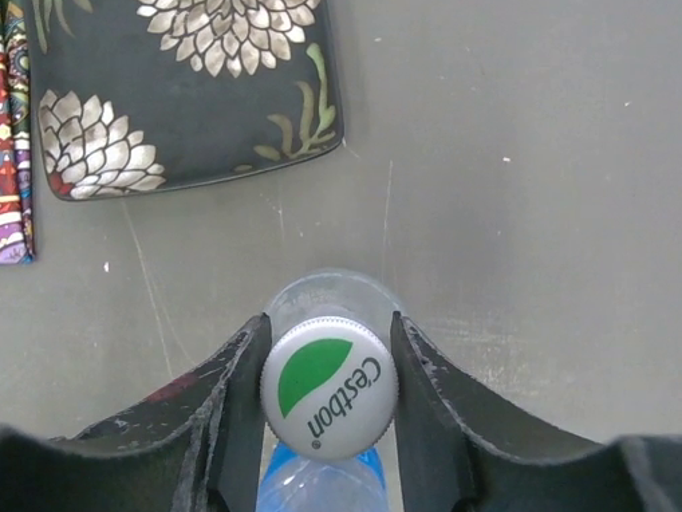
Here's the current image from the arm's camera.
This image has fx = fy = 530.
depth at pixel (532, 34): 356 millimeters
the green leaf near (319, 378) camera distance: 118 millimeters
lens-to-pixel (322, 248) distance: 349 millimeters
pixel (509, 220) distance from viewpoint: 347 millimeters
